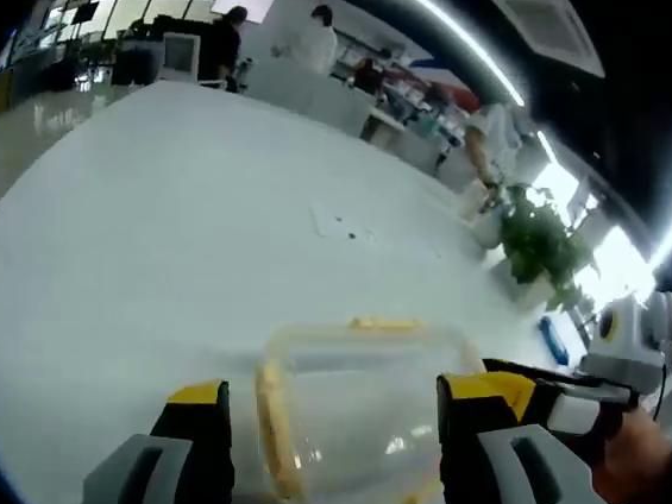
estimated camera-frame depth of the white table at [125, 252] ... 16.2 centimeters
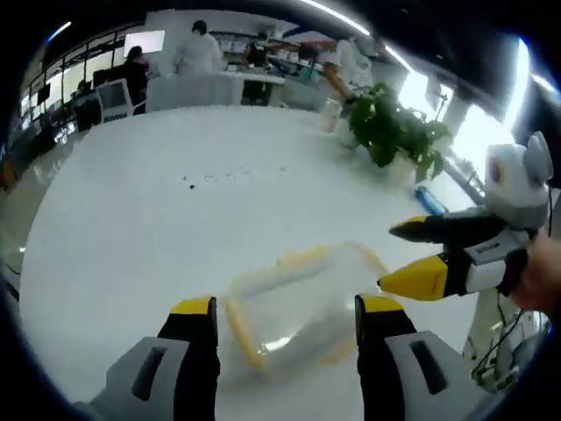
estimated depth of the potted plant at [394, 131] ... 41.8 centimeters
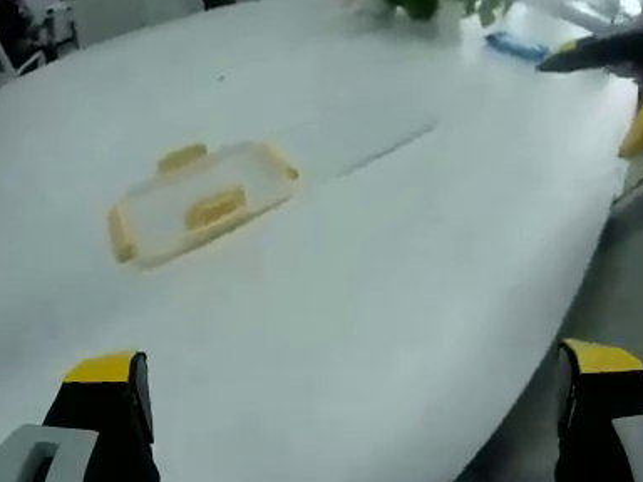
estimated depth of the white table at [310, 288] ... 28.7 centimeters
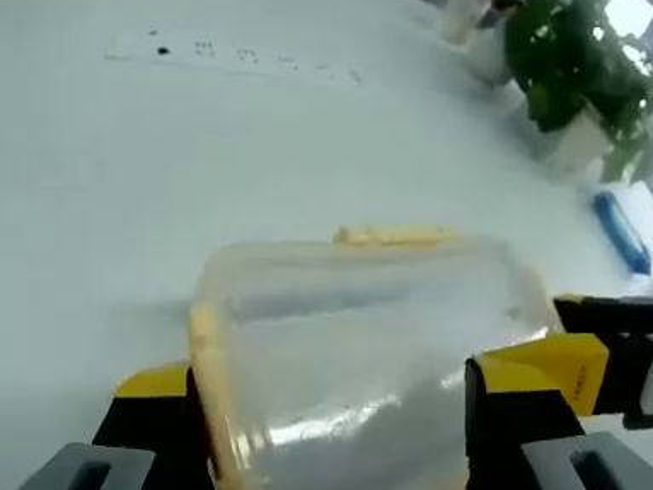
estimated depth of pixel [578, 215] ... 46.1 centimeters
